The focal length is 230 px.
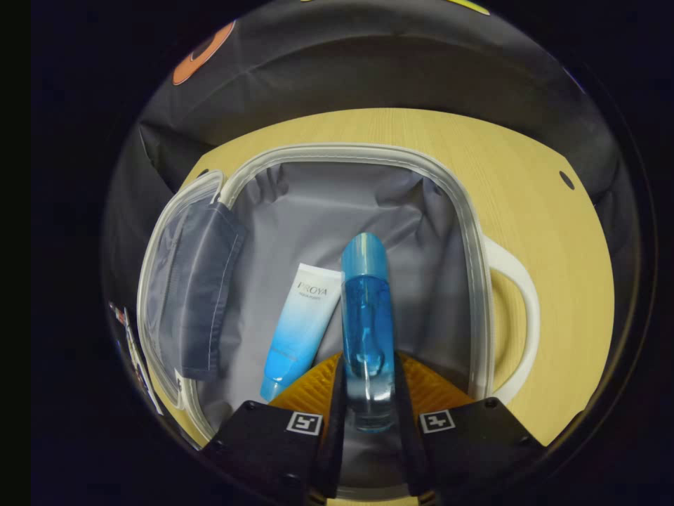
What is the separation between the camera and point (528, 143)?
0.826 ft

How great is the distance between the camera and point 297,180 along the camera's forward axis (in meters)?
0.212

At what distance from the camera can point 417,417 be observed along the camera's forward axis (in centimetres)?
6.1

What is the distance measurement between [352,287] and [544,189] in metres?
0.319

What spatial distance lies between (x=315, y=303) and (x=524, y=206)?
274 mm

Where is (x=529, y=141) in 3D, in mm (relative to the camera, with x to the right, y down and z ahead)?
(364, -259, 254)

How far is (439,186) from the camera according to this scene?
140 mm

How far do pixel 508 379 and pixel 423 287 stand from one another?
0.107m

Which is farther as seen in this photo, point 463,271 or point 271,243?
point 271,243

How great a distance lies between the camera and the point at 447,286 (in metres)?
0.134

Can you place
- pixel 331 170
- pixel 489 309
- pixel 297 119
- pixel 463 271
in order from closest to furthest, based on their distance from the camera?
pixel 489 309 → pixel 463 271 → pixel 331 170 → pixel 297 119

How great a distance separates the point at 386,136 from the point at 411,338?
326 millimetres

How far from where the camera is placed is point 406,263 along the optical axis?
0.579 feet

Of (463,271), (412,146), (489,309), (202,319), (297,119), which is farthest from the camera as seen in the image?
(297,119)

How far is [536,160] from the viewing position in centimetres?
22.9

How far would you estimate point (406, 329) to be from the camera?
0.158m

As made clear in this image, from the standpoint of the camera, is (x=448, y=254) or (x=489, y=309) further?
(x=448, y=254)

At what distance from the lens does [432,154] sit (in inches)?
10.52

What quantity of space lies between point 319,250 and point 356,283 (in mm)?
61

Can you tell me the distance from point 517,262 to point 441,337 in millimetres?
82

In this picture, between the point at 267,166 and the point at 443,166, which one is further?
the point at 267,166

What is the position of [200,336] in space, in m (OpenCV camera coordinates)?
(-0.115, 0.075, 0.145)

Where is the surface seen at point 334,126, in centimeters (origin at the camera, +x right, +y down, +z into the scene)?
(-1.4, -26.4, 34.8)
